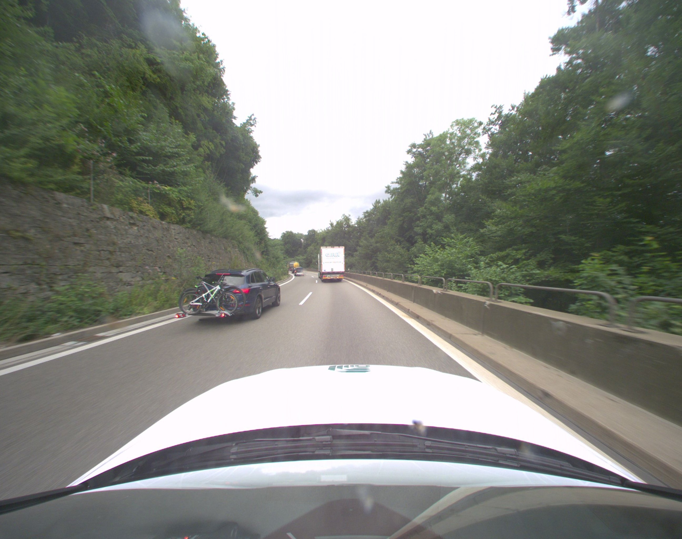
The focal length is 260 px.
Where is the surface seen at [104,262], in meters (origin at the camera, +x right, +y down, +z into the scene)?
(-7.79, -0.16, 8.25)

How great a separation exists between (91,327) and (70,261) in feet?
7.61

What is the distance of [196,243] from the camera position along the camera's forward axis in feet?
47.0

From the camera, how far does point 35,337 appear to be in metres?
5.52

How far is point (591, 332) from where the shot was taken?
10.1ft

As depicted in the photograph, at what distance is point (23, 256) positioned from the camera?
616 cm

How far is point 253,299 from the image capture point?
7.88 meters

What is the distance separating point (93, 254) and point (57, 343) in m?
3.58

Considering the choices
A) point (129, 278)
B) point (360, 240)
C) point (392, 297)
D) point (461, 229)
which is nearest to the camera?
point (129, 278)

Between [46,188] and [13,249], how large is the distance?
2.12 metres

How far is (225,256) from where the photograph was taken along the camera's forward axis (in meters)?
17.9

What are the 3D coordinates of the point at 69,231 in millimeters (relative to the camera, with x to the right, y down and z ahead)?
(-8010, -1040, 7406)

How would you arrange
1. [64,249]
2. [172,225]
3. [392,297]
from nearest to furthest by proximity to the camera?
[64,249] < [392,297] < [172,225]

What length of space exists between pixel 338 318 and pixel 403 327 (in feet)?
7.61

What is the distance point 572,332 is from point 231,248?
2014 cm

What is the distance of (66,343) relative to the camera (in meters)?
5.66

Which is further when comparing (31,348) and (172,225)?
(172,225)

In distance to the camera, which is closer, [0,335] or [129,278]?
[0,335]

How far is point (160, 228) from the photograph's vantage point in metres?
11.5

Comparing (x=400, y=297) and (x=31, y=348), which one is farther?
(x=400, y=297)

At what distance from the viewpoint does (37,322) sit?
5630 millimetres

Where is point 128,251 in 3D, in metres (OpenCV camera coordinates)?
(-7.93, -0.61, 9.29)

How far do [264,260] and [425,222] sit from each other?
19.1 m
